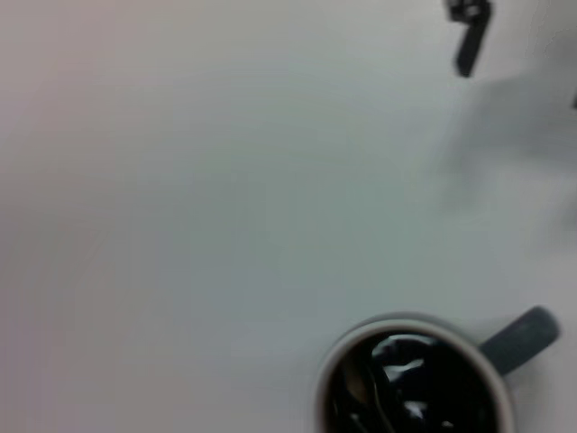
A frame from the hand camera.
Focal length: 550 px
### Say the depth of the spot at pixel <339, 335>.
314mm

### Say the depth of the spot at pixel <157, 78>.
389mm

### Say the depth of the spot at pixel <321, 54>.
359mm

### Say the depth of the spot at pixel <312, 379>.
313mm

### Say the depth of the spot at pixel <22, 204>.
396mm

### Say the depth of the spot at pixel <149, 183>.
372mm

